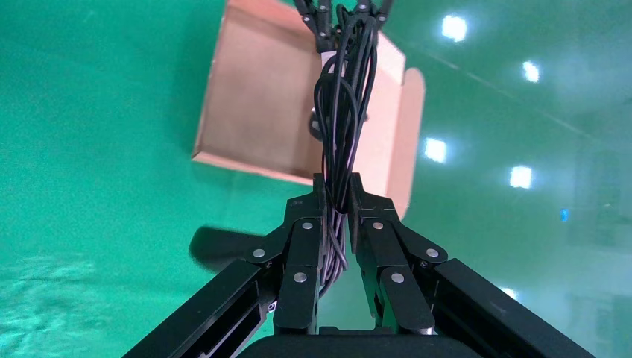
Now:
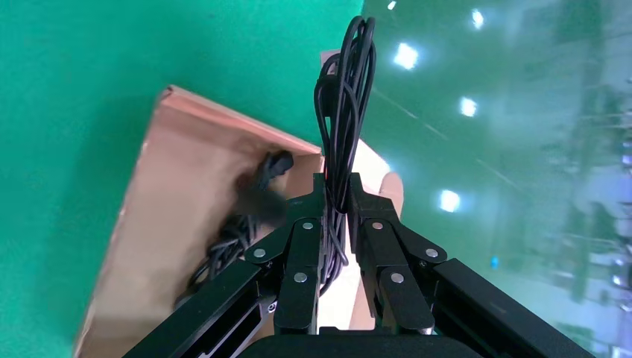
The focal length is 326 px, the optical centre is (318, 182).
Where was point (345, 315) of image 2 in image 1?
[382, 187]
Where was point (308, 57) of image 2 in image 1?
out of view
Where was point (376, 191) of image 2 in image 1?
[402, 92]
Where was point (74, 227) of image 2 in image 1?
[190, 92]
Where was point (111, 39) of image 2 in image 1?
out of view
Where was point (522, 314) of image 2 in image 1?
on the gripper
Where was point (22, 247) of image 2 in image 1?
[164, 101]
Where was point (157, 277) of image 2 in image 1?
[240, 132]
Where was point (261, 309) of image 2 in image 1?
on the gripper
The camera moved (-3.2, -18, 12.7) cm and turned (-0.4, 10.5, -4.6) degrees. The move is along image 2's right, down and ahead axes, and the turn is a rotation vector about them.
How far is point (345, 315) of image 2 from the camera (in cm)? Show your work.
Same point in image 1: (382, 187)
Lens distortion: small
Without the rotation = (382, 187) rotated by (0.4, -10.5, 4.6) degrees = (321, 187)
Disparity in y = 187 - 315 = -128 px
Pixels from centre = 187 - 182 = 5 px
Depth = (focal length · move down - pixels from centre · move ahead) / disparity = (326 · (-18) - 5 · 12.7) / (-128) = (-5868 - 63.5) / (-128) = -5931.5 / (-128) = 46.3 cm
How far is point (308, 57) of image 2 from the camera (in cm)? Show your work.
Same point in image 1: out of view, so can't triangulate
Depth by eye ≈ 42.1 cm
